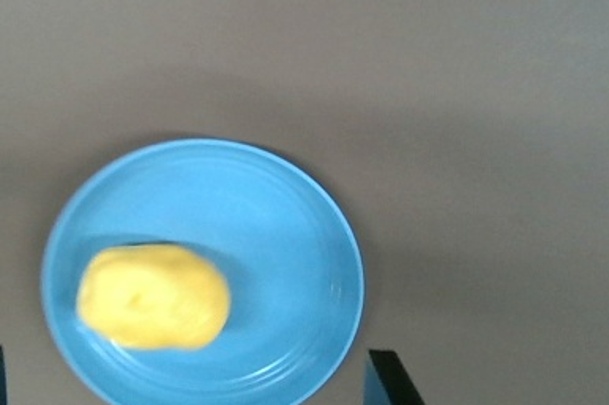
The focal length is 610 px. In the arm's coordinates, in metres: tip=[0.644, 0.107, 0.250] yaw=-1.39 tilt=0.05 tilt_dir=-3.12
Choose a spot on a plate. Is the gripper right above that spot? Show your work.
Plate: at (229, 200)
Going straight down, the gripper lands at: (213, 175)
Error right in the image: about 0.010 m
Error up in the image: about -0.017 m
Image right, in the arm's axes = (cos(yaw), sin(yaw)) = (cos(-1.39), sin(-1.39)) = (0.180, -0.984)
Image up, in the arm's axes = (-sin(yaw), cos(yaw)) = (0.984, 0.180)
Move = error right * image right + error up * image up = 0.010 * (0.180, -0.984) + (-0.017) * (0.984, 0.180) = (-0.015, -0.013) m
New position = tip + move = (0.644, 0.107) + (-0.015, -0.013) = (0.629, 0.094) m
Length of the move = sqrt((-0.015)^2 + (-0.013)^2) = 0.01985 m
Lined up (within 0.02 m)? 0.01985 < 0.02, so yes
